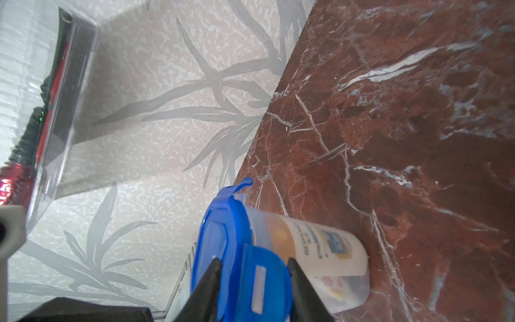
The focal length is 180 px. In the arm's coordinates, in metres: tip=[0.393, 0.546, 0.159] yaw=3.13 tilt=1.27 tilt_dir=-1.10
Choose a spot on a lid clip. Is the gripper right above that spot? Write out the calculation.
Lid clip: pixel (264, 276)
Spot straight below the gripper: (252, 265)
Error right in the picture ~ 0.017 m
Error up in the picture ~ -0.005 m
Picture right, in the arm's axes = (cos(yaw), sin(yaw)) = (cos(3.13), sin(3.13)) = (-1.000, 0.012)
Picture up, in the arm's axes = (-sin(yaw), cos(yaw)) = (-0.012, -1.000)
Move = error right * picture right + error up * picture up = 0.017 * (-1.000, 0.012) + (-0.005) * (-0.012, -1.000) = (-0.017, 0.005) m
Target = tip + move = (0.393, 0.546) + (-0.017, 0.005) = (0.376, 0.551) m
Distance to move = sqrt((-0.017)**2 + 0.005**2) = 0.018 m
Lined up (within 0.02 m)? 0.018 < 0.02, so yes
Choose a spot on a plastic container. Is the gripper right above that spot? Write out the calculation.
Plastic container: pixel (306, 245)
Spot straight below the gripper: (252, 265)
Error right in the picture ~ -0.007 m (measured parallel to the ground, though from here the point appears right of the landing spot)
Error up in the picture ~ 0.015 m
Picture right, in the arm's axes = (cos(yaw), sin(yaw)) = (cos(3.13), sin(3.13)) = (-1.000, 0.012)
Picture up, in the arm's axes = (-sin(yaw), cos(yaw)) = (-0.012, -1.000)
Move = error right * picture right + error up * picture up = -0.007 * (-1.000, 0.012) + 0.015 * (-0.012, -1.000) = (0.007, -0.015) m
Target = tip + move = (0.393, 0.546) + (0.007, -0.015) = (0.400, 0.531) m
Distance to move = sqrt(0.007**2 + (-0.015)**2) = 0.017 m
Lined up (within 0.02 m)? 0.017 < 0.02, so yes
